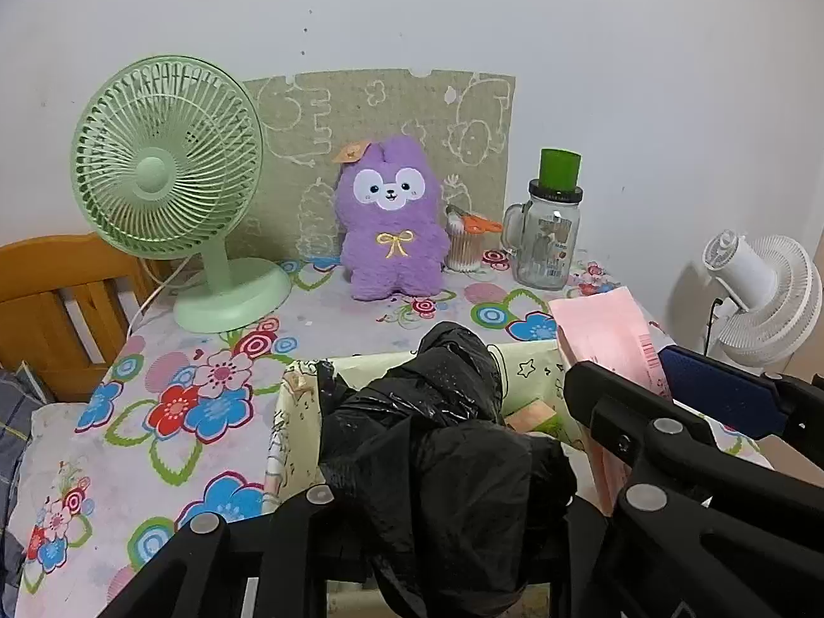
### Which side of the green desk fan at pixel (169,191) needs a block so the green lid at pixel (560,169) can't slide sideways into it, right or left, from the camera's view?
Right.

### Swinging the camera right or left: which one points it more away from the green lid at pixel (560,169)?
Left.

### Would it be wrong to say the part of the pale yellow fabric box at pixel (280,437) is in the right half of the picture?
Yes.

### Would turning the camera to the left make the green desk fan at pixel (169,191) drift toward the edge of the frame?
No.

